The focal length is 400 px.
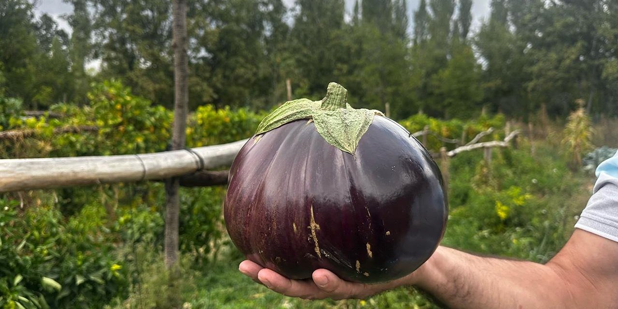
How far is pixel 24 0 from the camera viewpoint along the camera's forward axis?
13.0 ft

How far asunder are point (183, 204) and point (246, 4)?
2525cm

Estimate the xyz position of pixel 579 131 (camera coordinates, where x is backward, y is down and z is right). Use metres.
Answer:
(-9.98, -0.58, 6.68)

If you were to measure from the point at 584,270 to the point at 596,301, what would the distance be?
10 cm

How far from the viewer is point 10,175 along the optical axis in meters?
1.74

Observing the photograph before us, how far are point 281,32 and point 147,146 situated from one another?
27310 millimetres

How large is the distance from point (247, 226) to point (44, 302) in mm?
1860

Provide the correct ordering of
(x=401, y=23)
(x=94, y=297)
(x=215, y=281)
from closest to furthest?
(x=94, y=297) → (x=215, y=281) → (x=401, y=23)

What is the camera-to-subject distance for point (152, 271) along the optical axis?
9.25 ft

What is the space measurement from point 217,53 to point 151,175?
75.5 feet

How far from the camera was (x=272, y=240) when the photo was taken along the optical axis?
848 millimetres

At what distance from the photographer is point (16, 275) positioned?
6.73ft

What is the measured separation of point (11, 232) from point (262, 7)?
28782mm

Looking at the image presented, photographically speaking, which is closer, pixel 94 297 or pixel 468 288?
pixel 468 288

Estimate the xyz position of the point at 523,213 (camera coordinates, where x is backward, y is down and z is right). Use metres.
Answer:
(-5.08, 0.74, 2.70)

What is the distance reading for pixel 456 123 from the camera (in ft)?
51.3

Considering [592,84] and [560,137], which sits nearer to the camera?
[560,137]

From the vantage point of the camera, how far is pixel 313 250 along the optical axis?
0.83 metres

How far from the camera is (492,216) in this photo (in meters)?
5.21

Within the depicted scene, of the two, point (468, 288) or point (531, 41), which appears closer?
point (468, 288)

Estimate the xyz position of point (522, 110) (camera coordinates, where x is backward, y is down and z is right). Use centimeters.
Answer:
(-3366, -368, 1779)

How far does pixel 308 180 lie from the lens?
0.82m

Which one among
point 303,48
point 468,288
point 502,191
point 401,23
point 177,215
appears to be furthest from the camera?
point 401,23
